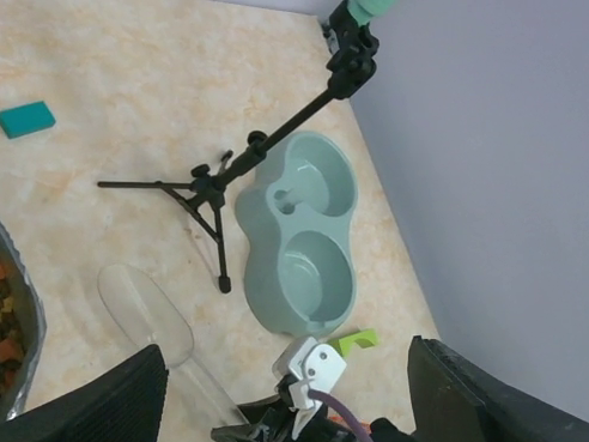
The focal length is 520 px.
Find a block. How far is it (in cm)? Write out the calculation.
Position in the image: (22, 120)
Opposite edges: (0, 126), (51, 112)
Size in the image = √((51 - 0)² + (126 - 112)²) = 53 px
Real size ≈ 5.1 cm
Distance = focal length · real size / size in the image = 520 · 5.1 / 53 = 50.0 cm
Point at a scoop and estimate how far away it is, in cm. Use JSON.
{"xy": [145, 314], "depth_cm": 56.5}
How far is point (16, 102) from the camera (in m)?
0.532
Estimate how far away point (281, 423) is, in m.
0.444
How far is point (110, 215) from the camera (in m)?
0.567
